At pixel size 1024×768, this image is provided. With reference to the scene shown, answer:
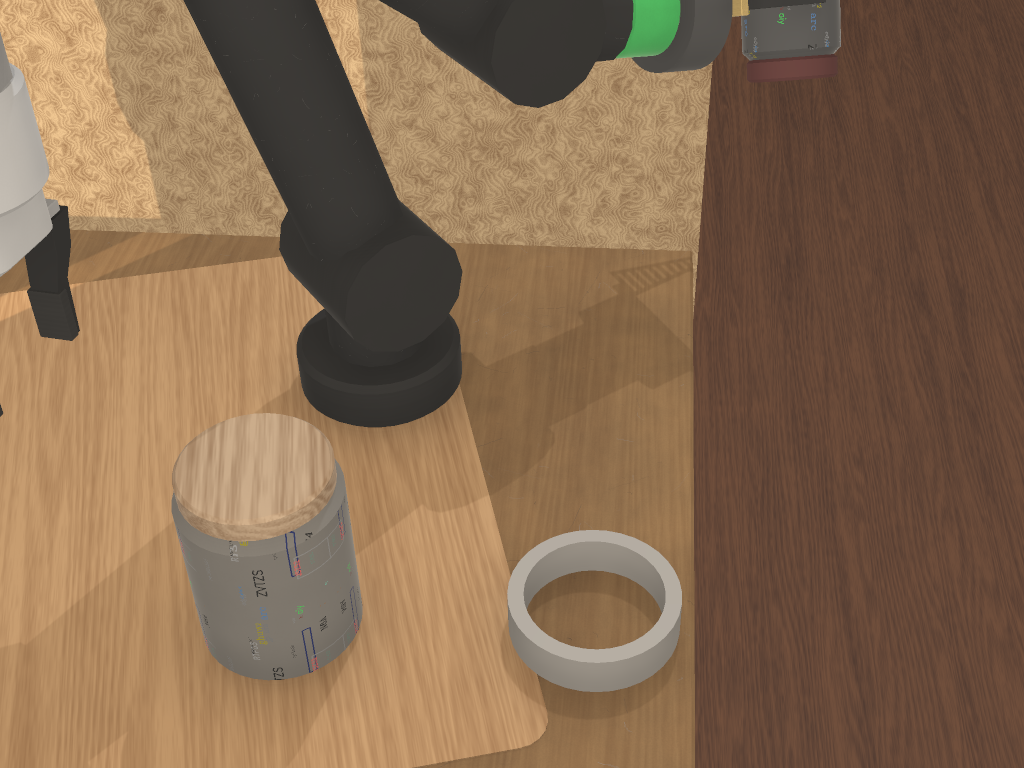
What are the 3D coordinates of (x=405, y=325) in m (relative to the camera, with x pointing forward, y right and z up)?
(0.853, -0.065, 0.036)

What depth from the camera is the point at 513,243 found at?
119.6 centimetres

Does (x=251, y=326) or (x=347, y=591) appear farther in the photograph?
(x=251, y=326)

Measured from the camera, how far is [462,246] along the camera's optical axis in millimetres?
1045

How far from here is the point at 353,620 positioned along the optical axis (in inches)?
29.40

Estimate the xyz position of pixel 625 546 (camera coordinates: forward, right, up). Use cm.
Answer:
(77.5, 6.3, -9.0)

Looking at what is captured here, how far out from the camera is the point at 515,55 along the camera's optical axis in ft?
2.63

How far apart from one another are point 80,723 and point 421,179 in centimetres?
57.9

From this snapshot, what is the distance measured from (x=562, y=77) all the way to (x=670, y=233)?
36.3 cm

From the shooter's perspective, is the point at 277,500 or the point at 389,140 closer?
the point at 277,500

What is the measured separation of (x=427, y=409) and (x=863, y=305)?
52.78 inches

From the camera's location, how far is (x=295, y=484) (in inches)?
26.78

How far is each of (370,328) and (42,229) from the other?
0.844 feet

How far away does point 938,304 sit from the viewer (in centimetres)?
209.0

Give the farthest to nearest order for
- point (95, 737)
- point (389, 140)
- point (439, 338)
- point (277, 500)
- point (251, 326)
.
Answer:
1. point (389, 140)
2. point (251, 326)
3. point (439, 338)
4. point (95, 737)
5. point (277, 500)

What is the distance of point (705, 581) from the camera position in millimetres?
1685

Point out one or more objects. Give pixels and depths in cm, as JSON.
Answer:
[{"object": "jar", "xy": [792, 42], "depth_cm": 92.7}]

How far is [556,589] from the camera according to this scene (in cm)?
78.5
